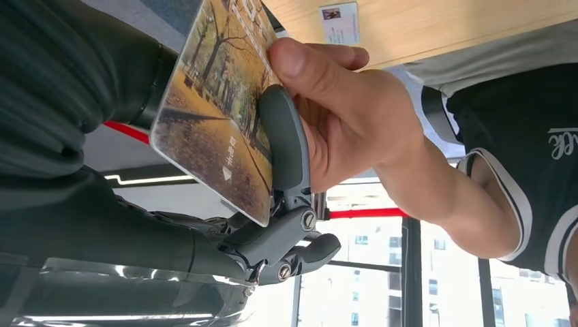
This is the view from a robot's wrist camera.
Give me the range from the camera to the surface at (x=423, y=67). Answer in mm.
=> Roughly 711 mm.
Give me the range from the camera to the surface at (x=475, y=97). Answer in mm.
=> Roughly 694 mm.
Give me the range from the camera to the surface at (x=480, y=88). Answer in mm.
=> Roughly 697 mm.
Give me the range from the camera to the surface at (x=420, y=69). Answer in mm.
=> Roughly 720 mm.
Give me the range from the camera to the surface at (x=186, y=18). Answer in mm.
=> Roughly 1509 mm.
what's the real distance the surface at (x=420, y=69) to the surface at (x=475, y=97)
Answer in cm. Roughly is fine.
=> Approximately 15 cm.
